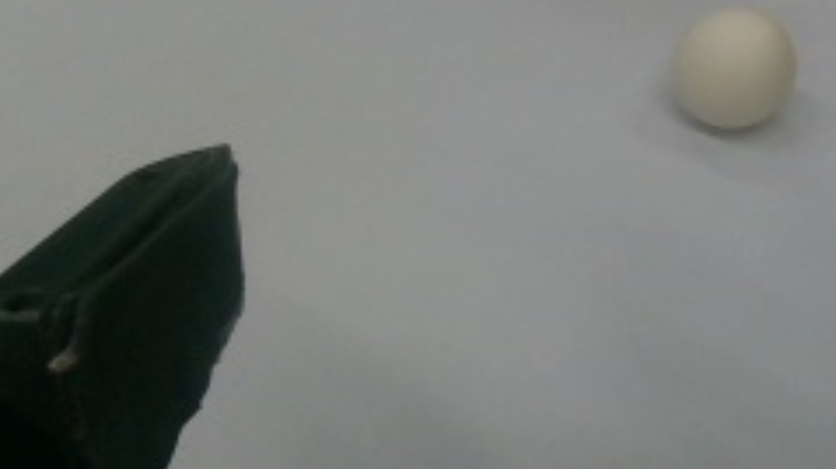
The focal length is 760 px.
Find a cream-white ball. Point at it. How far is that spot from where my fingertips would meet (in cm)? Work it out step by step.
Where the fingertips would meet: at (545, 190), depth ≈ 11.2 cm
Cream-white ball: at (736, 50), depth ≈ 24.2 cm
Ahead = object depth − fingertip depth = 24.2 − 11.2 = 13.0 cm
Right of the fingertips ≈ 7.1 cm
Down from the fingertips ≈ -3.7 cm
Total distance = √(ahead² + right² + down²) = √(13.0² + 7.1² + (-3.7)²) = 15.3 cm
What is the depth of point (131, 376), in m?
0.07
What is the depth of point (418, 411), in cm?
19.0
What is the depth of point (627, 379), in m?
0.20
